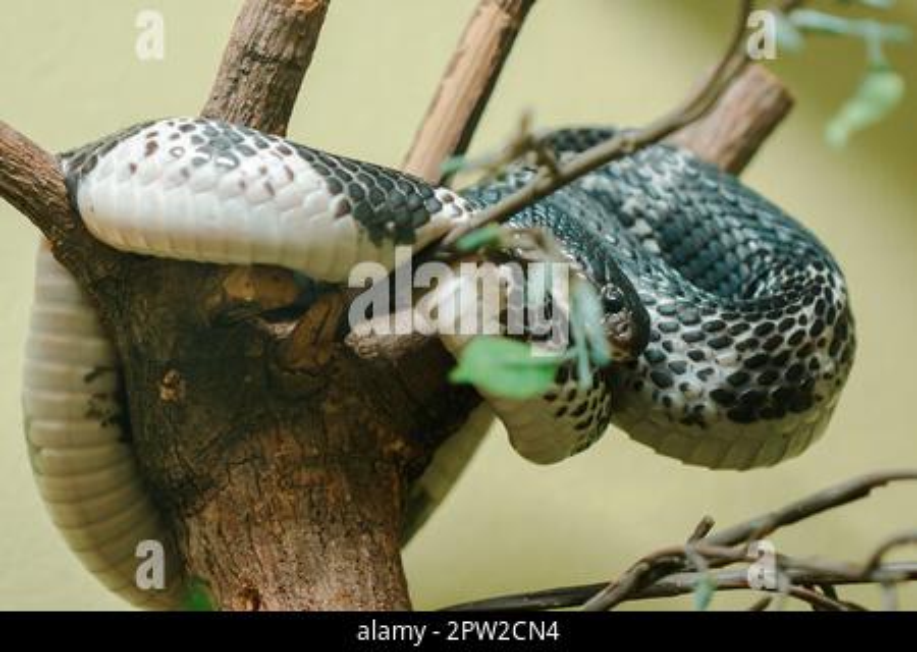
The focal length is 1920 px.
To grasp the green leaf near x=506, y=367, the gripper must open about 2 centimetres.
The distance from the camera to the green leaf near x=506, y=367 is 80 centimetres.
